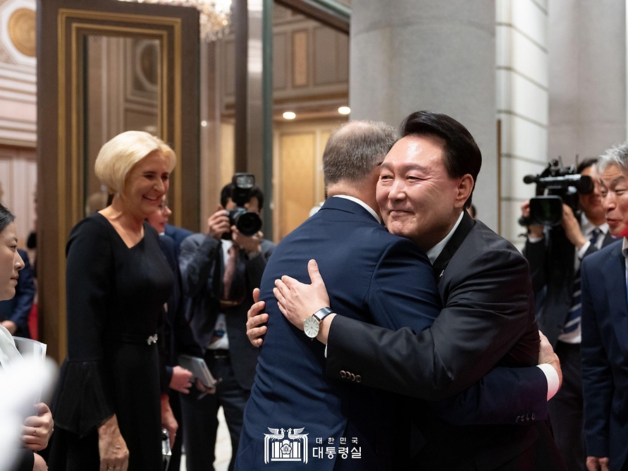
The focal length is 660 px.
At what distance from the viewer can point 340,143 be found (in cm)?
173

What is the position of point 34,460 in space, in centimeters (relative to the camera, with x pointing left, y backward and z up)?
(67, -159, -54)

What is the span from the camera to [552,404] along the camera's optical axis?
10.5 feet

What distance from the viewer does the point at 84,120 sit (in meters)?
3.99

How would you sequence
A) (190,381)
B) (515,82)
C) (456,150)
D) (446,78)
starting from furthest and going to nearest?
(515,82) > (446,78) > (190,381) > (456,150)

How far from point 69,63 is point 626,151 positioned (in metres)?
3.08

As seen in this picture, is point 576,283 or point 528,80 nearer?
point 576,283

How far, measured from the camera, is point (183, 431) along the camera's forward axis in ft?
11.0

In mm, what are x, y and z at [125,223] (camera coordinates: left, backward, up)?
(670, -2350, 44)

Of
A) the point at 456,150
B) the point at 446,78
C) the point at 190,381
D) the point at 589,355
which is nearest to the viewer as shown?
the point at 456,150

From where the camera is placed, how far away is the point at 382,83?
3794mm

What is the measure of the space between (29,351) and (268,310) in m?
0.61

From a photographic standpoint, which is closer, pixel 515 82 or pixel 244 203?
pixel 244 203

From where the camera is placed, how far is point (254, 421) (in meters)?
1.58

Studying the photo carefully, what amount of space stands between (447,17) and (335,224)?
2.49 metres

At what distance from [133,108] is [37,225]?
38.1 inches

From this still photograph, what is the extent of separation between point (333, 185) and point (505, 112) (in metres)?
4.87

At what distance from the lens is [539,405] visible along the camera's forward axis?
152cm

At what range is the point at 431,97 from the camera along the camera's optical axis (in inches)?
146

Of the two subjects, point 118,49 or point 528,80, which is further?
point 528,80

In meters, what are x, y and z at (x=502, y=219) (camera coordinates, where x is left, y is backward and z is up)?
(-1.74, -6.14, 0.15)

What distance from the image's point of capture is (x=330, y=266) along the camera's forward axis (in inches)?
60.4

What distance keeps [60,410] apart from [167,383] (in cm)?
60
